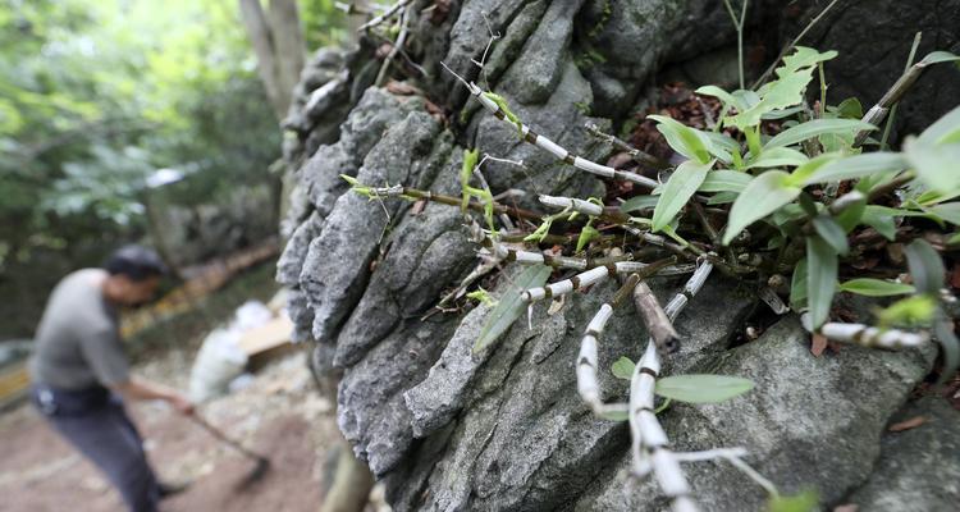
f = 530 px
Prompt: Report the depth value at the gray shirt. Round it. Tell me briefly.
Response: Its depth is about 2.2 m.

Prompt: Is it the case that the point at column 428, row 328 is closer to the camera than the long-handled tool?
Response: Yes

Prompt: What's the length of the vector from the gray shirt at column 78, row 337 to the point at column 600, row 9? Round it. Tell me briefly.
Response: The distance is about 2.3 m.

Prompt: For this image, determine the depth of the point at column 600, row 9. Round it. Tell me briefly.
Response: 1.3 m from the camera.

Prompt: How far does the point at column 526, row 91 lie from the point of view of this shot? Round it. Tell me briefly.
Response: Maybe 1.3 m.

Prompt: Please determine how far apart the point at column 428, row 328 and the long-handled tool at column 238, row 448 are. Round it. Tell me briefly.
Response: Roughly 2.1 m.

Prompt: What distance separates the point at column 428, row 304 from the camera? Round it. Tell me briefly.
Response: Looks like 1.3 m.

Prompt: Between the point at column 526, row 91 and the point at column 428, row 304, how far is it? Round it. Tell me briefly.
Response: Approximately 0.6 m.

